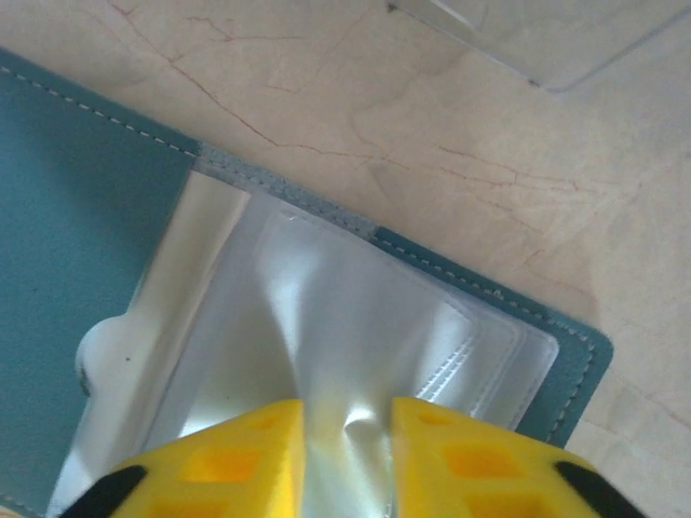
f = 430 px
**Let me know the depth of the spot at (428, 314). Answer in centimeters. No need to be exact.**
10cm

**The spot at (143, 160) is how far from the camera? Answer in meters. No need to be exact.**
0.10m

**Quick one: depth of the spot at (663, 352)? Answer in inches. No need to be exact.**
4in

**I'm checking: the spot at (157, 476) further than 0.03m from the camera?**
yes

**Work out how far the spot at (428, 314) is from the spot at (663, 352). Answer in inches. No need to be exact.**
2in

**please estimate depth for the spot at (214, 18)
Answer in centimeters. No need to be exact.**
9cm

